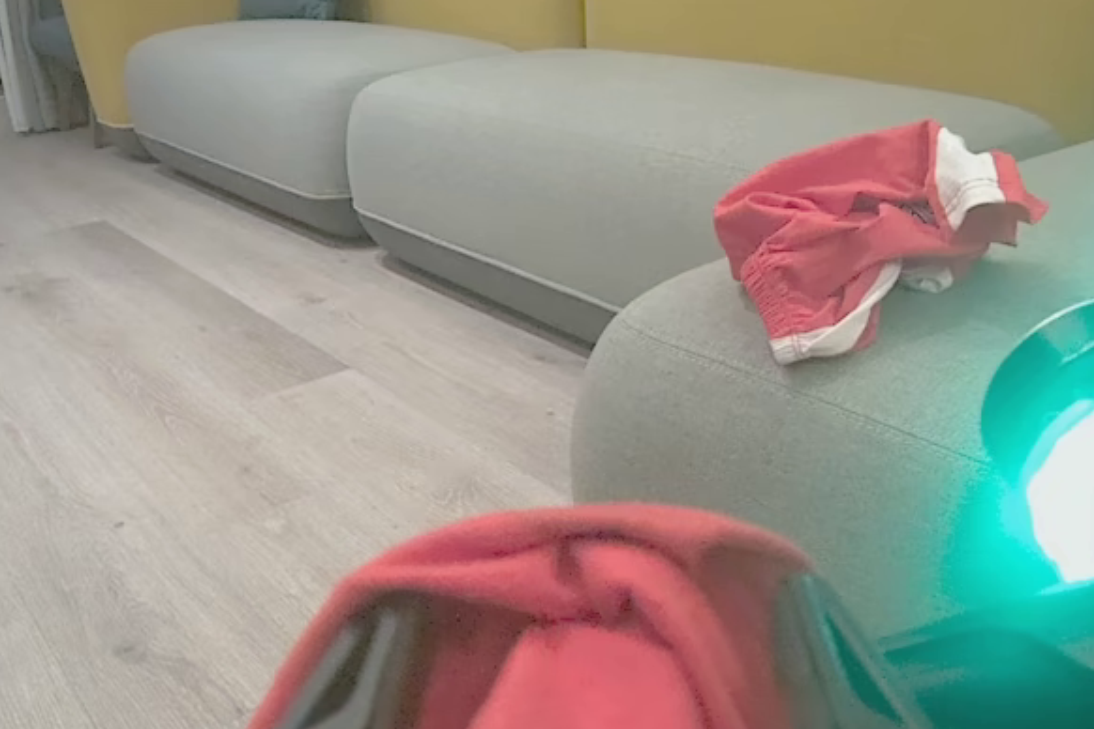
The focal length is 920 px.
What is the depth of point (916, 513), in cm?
52.8
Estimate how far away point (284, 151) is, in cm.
197.2
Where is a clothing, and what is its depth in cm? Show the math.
Position in the image: (865, 217)
Edge pixels: (839, 141), (911, 286)
Span in pixels = sqrt((911 - 839)^2 + (286 - 141)^2) = 162 px
Actual span ≈ 11.0 cm
Distance from the camera = focal length * actual span / span in pixels = 920 * 11.0 / 162 = 62.5 cm
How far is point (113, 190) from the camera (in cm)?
257.7
